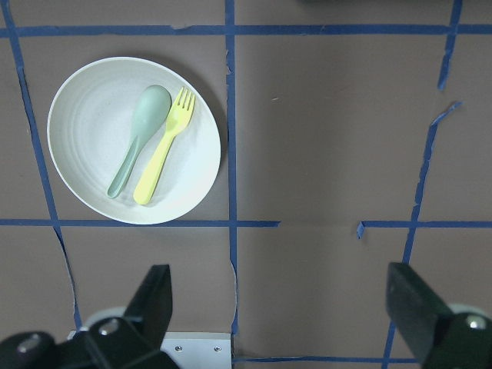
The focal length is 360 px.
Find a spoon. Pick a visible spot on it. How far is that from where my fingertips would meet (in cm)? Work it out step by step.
Where the fingertips would meet: pixel (278, 270), depth ≈ 15.9 cm
Spoon: pixel (152, 107), depth ≈ 40.2 cm
Forward = object depth − fingertip depth = 40.2 − 15.9 = 24.3 cm
Right of the fingertips ≈ -12.3 cm
Down from the fingertips ≈ -12.4 cm
Distance = √(forward² + right² + down²) = √(24.3² + (-12.3)² + (-12.4)²) = 29.9 cm
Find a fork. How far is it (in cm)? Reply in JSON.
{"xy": [181, 108], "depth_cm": 40.6}
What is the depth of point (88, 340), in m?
0.093
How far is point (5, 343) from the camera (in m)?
0.092
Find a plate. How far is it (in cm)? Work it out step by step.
Pixel: (89, 117)
Edge pixels: (48, 140), (219, 140)
Size in pixels = 219 − 48 = 171 px
Real size ≈ 19.4 cm
Depth = focal length × real size / size in pixels = 360 × 19.4 / 171 = 40.8 cm
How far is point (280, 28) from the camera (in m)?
0.385
